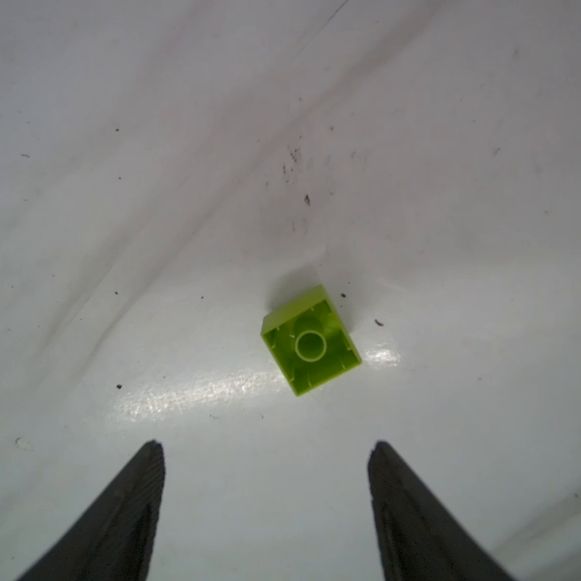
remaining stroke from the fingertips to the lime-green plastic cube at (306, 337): 6 cm
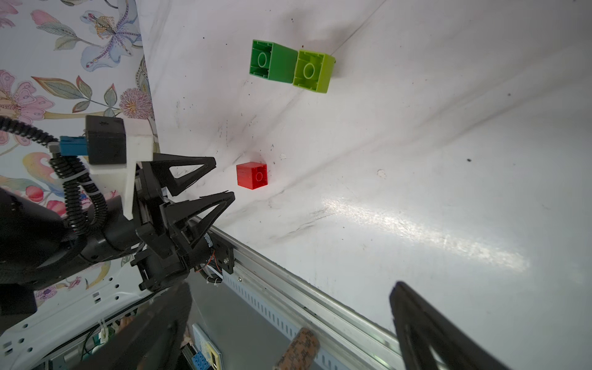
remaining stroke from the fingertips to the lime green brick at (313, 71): 17 cm
